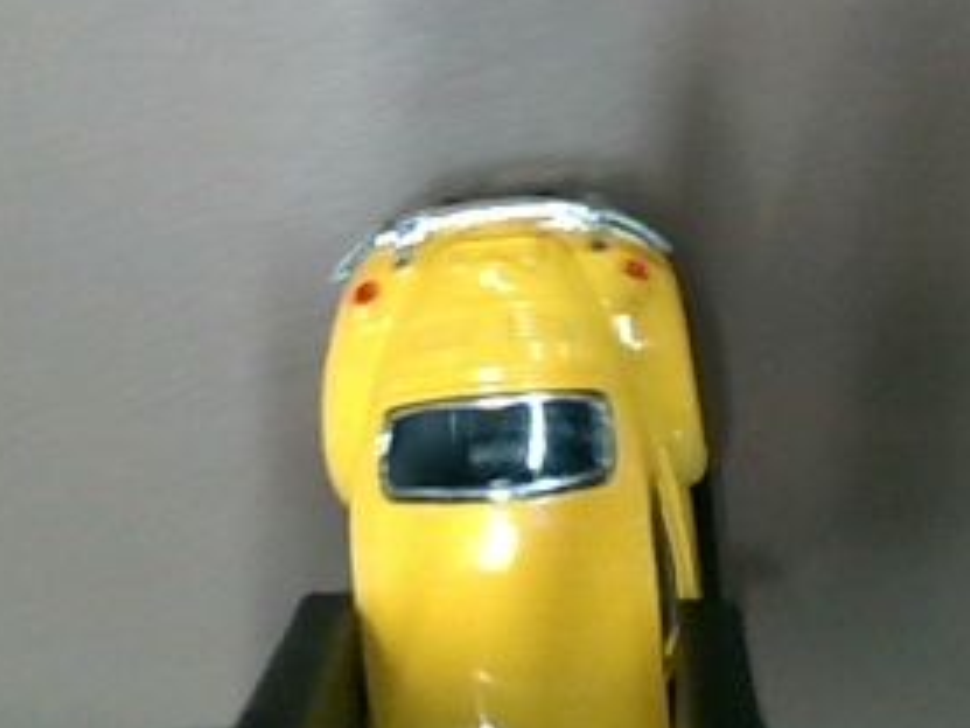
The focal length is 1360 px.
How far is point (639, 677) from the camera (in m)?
0.148
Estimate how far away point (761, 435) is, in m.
0.184
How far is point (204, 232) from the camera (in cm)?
18.2
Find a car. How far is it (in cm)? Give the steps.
Position in the image: (509, 397)
Opposite edges: (355, 593), (698, 593)
Size in the image = 698 − 355 = 343 px
Physical size ≈ 3.9 cm
Distance = focal length × physical size / size in the image = 1360 × 3.9 / 343 = 15.5 cm
